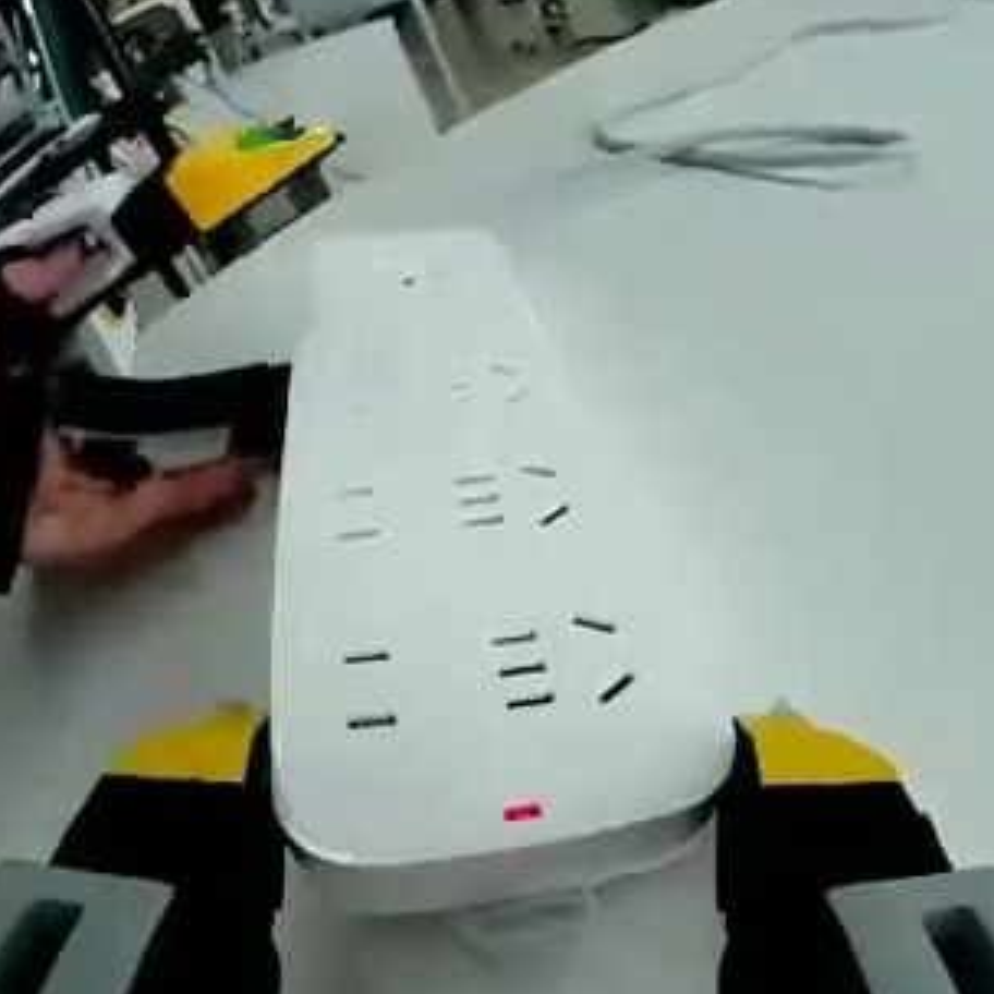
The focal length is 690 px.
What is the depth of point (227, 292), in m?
0.401
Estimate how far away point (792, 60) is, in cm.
40.9
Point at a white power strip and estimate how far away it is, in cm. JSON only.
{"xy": [498, 727], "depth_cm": 9.5}
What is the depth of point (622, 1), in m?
3.515
